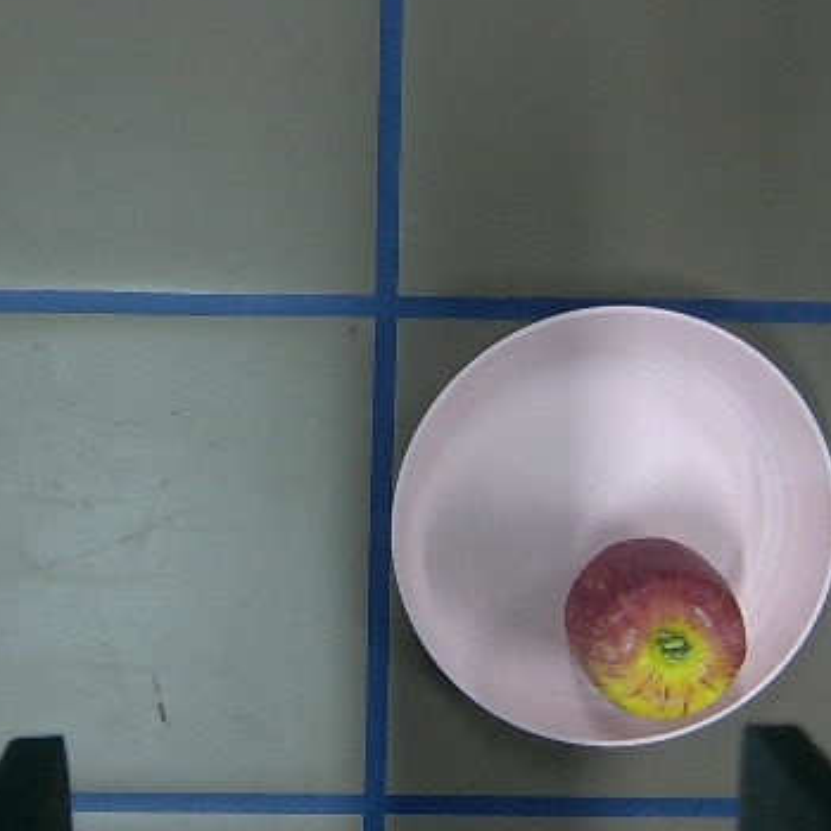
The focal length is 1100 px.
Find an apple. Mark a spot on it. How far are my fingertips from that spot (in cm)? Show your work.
Where the fingertips would meet: pixel (395, 758), depth ≈ 16.0 cm
Apple: pixel (654, 616), depth ≈ 44.6 cm
Ahead = object depth − fingertip depth = 44.6 − 16.0 = 28.6 cm
Right of the fingertips ≈ 12.6 cm
Down from the fingertips ≈ 4.6 cm
Total distance = √(ahead² + right² + down²) = √(28.6² + 12.6² + 4.6²) = 31.6 cm
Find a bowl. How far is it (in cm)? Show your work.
Location: (606, 426)
Edges: (616, 307), (616, 744)
Apparent size = 744 − 307 = 437 px
Actual size ≈ 20.1 cm
Distance = focal length × actual size / apparent size = 1100 × 20.1 / 437 = 50.6 cm
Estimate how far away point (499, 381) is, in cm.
49.5
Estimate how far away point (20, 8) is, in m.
0.489
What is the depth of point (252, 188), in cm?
49.8
